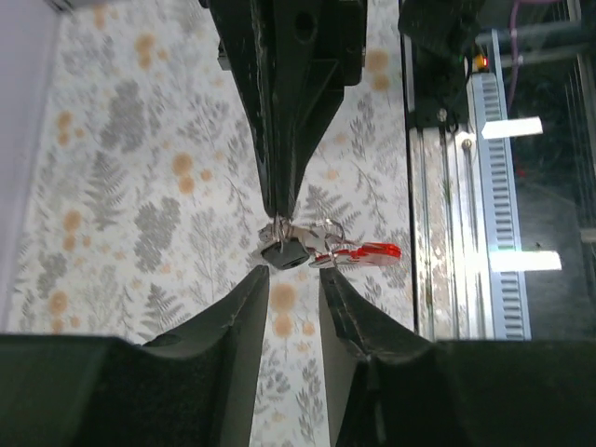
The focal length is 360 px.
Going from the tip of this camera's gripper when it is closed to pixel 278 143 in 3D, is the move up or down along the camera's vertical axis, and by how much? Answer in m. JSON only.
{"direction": "up", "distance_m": 0.054}

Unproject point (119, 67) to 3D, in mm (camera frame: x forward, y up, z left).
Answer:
(700, 314, 353)

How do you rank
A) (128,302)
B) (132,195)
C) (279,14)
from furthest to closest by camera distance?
(132,195) → (128,302) → (279,14)

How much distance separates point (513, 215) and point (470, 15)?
0.804 feet

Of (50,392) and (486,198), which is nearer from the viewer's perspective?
(50,392)

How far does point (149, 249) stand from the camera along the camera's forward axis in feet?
1.96

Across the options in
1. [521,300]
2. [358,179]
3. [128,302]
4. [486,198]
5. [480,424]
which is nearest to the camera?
[480,424]

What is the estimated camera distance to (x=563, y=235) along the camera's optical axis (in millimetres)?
442

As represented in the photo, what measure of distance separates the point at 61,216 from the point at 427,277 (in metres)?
0.64

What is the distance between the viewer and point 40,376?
31 mm

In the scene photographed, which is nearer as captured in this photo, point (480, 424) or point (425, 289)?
point (480, 424)

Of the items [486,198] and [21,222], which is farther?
[21,222]

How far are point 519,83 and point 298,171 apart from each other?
0.47 m

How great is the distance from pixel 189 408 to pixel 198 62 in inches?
27.48

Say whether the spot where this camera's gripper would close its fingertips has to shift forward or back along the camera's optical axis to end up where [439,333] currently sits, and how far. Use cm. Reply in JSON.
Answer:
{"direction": "forward", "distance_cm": 30.9}

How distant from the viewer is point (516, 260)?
1.479 ft

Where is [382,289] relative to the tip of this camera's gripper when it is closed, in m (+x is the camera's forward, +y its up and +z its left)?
(0.338, -0.063, -0.114)

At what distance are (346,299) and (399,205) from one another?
1.393ft

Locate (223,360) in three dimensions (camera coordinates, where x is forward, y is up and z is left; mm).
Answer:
(64, -23, 13)

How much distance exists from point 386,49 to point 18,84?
0.72 meters

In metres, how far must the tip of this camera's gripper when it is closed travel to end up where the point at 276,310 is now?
0.39

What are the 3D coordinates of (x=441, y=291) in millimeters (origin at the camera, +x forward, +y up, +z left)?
(467, -81, -184)

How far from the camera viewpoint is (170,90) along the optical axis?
65.3 cm

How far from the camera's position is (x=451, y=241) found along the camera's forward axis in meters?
0.48

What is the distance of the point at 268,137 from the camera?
0.503 feet

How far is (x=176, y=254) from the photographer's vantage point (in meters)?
0.58

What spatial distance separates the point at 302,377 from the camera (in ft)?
1.61
